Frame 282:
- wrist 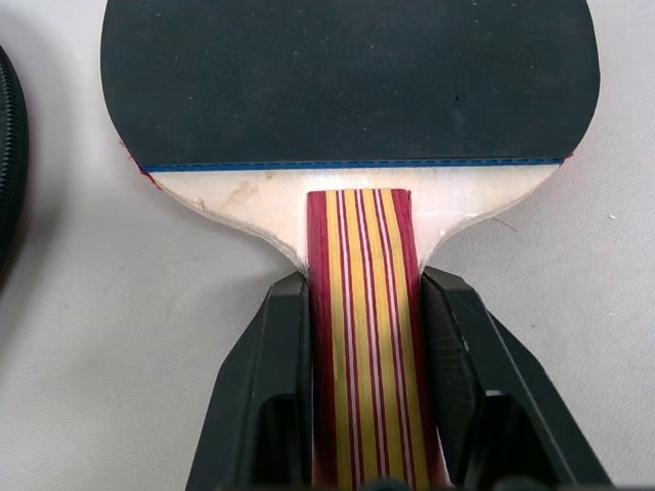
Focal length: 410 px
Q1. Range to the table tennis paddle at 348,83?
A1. About 10.6 centimetres

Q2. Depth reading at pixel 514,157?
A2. About 10.2 centimetres

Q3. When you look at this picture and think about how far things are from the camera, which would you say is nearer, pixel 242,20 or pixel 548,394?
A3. Pixel 548,394

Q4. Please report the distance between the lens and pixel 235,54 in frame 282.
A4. About 10.7 centimetres

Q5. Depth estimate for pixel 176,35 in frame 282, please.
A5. About 10.8 centimetres

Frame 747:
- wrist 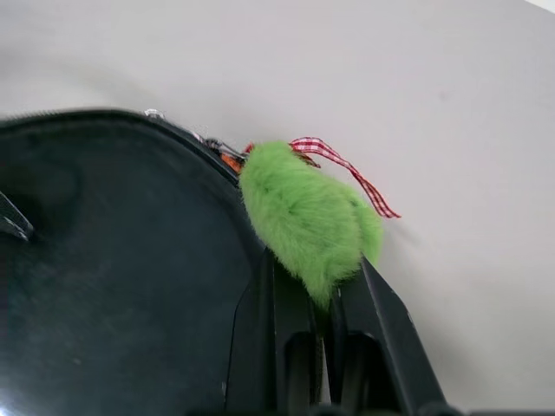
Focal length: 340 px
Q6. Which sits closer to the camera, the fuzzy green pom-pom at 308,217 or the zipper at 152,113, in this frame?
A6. The fuzzy green pom-pom

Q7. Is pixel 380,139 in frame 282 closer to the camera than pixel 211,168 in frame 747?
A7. Yes

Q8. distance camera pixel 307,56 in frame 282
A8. About 10.8 centimetres

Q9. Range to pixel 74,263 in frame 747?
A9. About 11.3 centimetres

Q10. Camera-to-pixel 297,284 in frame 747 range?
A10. About 6.7 centimetres

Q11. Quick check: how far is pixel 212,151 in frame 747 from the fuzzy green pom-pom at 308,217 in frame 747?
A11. About 7.5 centimetres

